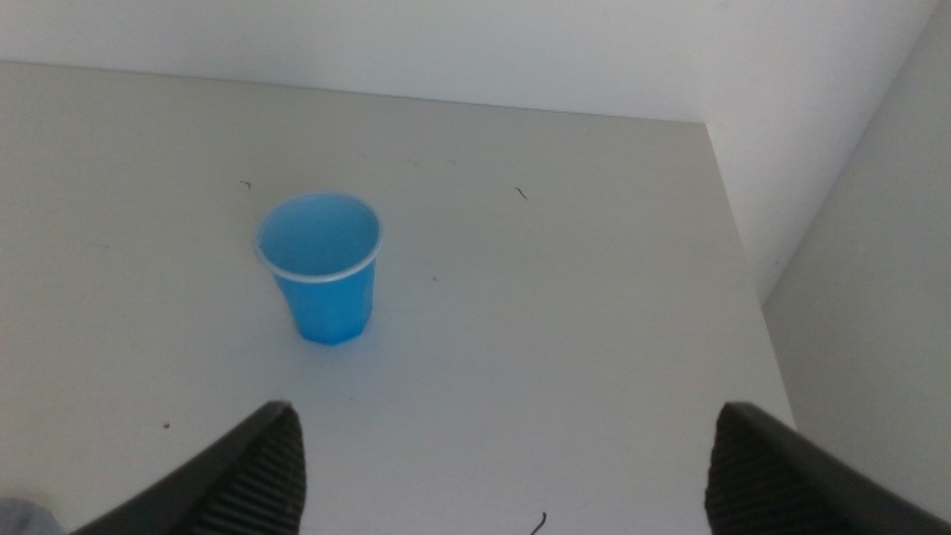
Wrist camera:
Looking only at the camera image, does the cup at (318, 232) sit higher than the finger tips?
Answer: Yes.
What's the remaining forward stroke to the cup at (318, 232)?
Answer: The cup at (318, 232): 29.0 cm.
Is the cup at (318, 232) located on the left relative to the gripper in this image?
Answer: Yes.
